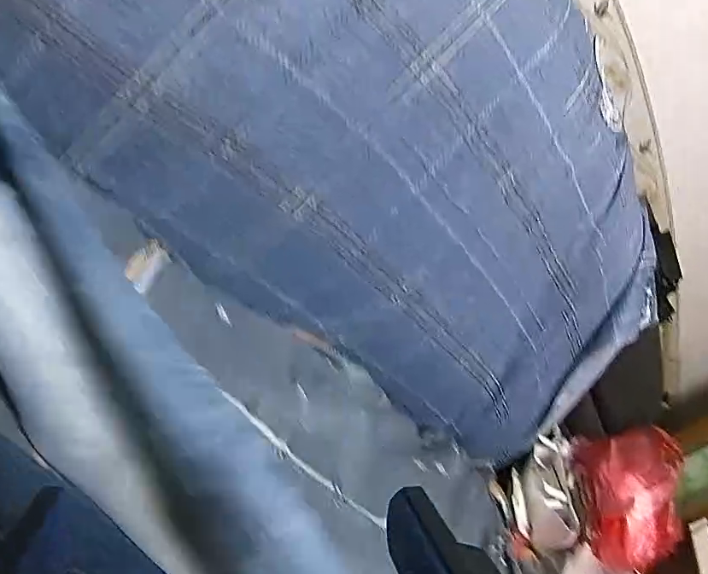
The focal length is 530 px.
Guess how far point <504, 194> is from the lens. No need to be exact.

48cm

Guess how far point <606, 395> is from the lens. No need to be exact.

90cm

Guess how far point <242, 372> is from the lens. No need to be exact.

36cm

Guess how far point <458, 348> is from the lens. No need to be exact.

57cm

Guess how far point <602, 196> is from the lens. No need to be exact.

56cm

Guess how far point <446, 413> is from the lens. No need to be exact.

63cm

